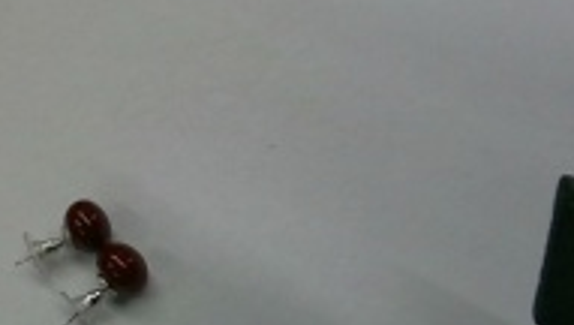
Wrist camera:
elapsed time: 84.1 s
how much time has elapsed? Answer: 84.1 seconds have elapsed.
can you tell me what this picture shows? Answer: two dark red, round bead earrings with silver metal backs sit on a plain pale grey surface, with a dark shape at the right edge.
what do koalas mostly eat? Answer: koalas mostly eat eucalyptus leaves.
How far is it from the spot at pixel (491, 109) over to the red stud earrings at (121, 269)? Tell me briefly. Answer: I get 8.7 cm.
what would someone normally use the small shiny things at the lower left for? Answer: wearing as earrings
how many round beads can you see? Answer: two
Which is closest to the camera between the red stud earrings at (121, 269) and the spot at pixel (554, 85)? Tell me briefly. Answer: The red stud earrings at (121, 269), it seems.
